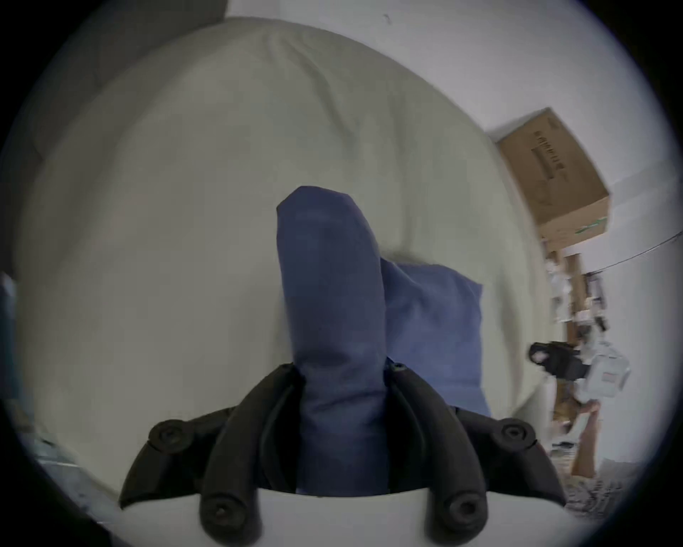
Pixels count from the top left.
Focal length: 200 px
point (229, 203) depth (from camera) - 5.0 inches
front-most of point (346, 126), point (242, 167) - Point (242, 167)
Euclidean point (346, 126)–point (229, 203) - 6.6 inches
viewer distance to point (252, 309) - 4.9 inches
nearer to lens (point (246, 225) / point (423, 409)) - Point (423, 409)
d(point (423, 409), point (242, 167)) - 7.5 inches
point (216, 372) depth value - 4.1 inches
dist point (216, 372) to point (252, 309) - 1.9 inches
